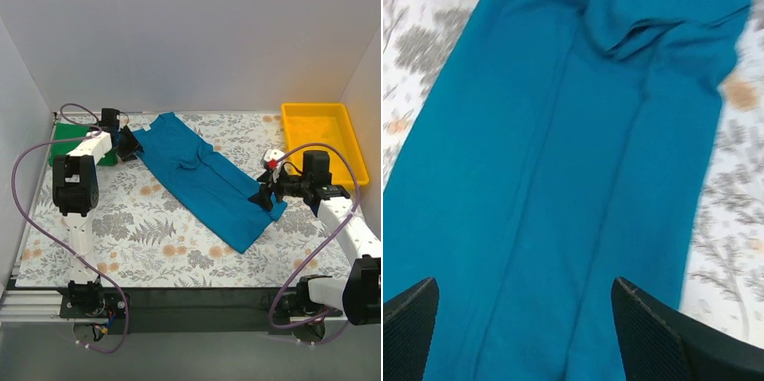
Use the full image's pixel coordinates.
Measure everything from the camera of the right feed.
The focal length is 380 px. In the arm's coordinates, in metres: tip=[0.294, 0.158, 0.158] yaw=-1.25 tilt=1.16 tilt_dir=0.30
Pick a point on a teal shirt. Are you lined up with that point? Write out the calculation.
Teal shirt: at (556, 194)
Spot straight below the gripper: (516, 318)
Offset right in the image ≈ 0.032 m
Offset up in the image ≈ 0.099 m
Image right, in the arm's axes = (cos(yaw), sin(yaw)) = (cos(-1.25), sin(-1.25)) = (0.315, -0.949)
Image up, in the arm's axes = (-sin(yaw), cos(yaw)) = (0.949, 0.315)
Move = offset right × image right + offset up × image up = 0.032 × (0.315, -0.949) + 0.099 × (0.949, 0.315) = (0.104, 0.001) m
Target = tip + move = (0.294, 0.158) + (0.104, 0.001) = (0.398, 0.159) m
Distance to move = √(0.104² + 0.001²) = 0.104 m
Lined up (within 0.02 m)? 0.104 ≥ 0.02, so no
